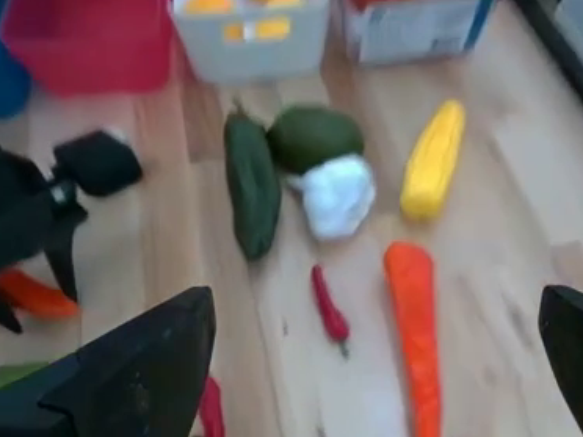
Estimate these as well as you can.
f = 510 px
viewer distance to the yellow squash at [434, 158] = 38.4 centimetres
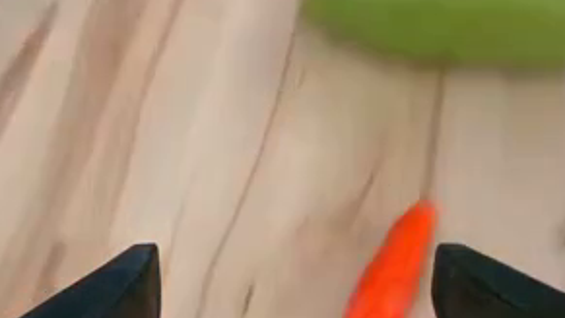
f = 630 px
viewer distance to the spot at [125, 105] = 28.9 centimetres
